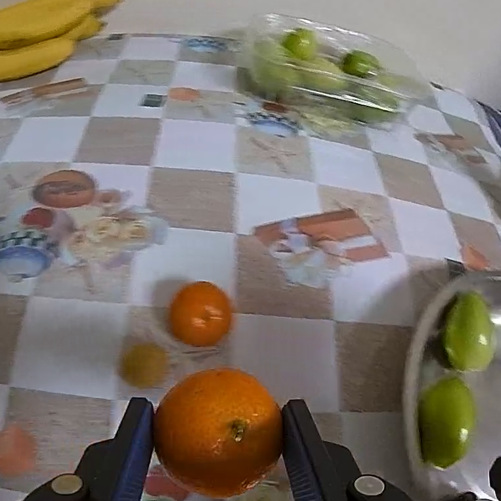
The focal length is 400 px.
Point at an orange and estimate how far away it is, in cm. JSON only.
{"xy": [218, 421], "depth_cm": 10.5}
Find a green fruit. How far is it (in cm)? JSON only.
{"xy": [444, 407], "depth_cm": 20.4}
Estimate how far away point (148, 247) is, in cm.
27.1
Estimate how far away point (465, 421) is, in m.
0.198
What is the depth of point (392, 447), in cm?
22.1
